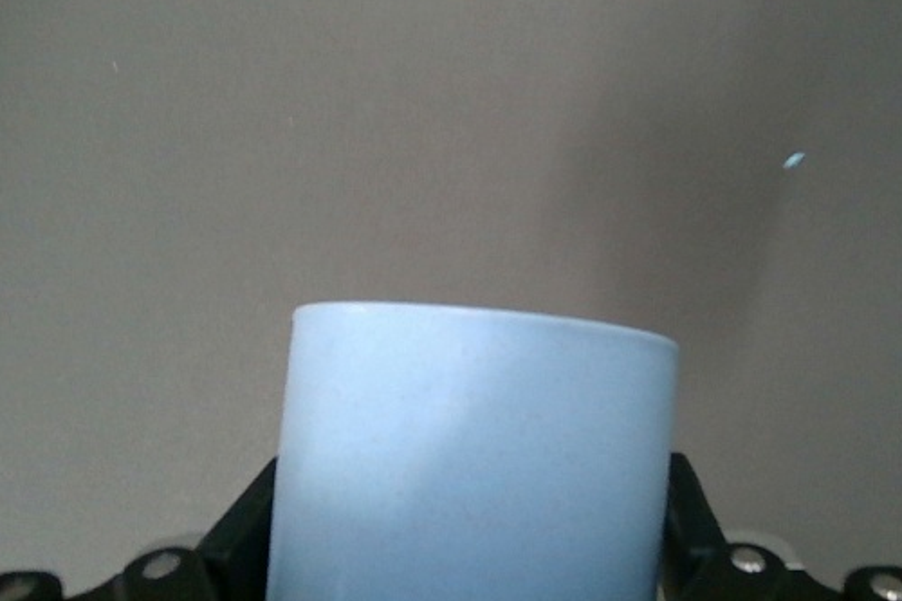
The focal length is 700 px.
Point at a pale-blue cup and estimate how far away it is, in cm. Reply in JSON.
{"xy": [475, 461], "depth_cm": 10.2}
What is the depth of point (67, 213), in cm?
32.9
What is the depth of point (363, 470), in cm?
10.5
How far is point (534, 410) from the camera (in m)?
0.10
